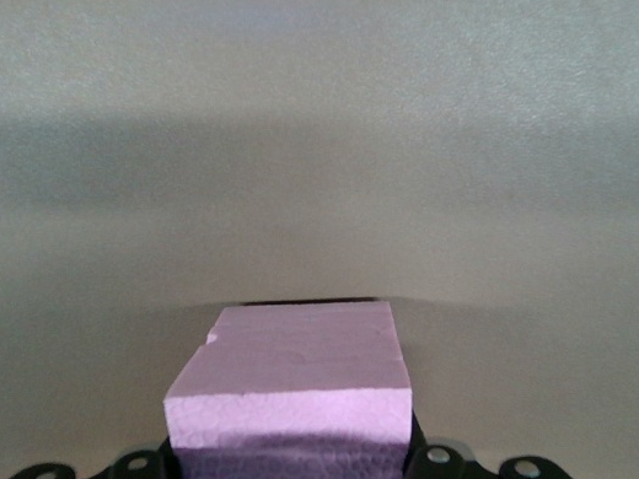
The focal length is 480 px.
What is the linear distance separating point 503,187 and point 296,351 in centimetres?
9.1

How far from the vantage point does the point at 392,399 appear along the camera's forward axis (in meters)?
0.109

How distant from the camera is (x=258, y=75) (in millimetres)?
155

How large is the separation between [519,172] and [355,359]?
0.088 m

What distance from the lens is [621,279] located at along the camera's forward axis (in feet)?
0.558

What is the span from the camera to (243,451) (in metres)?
0.112

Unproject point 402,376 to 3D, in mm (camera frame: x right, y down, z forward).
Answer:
(20, 33, 115)

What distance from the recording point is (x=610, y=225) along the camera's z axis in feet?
0.542

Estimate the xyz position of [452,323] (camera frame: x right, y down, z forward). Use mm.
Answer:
(50, 31, 176)

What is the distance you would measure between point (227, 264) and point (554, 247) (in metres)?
0.117

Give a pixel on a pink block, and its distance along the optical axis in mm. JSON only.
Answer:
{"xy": [293, 392], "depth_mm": 109}

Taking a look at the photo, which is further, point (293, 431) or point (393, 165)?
point (393, 165)

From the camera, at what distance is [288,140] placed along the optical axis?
0.160 meters

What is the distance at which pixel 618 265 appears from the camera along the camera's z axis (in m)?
0.169

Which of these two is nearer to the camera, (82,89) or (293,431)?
(293,431)

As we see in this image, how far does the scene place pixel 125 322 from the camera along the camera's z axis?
6.98 inches

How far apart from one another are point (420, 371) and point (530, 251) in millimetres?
61

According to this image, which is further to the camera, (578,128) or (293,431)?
(578,128)
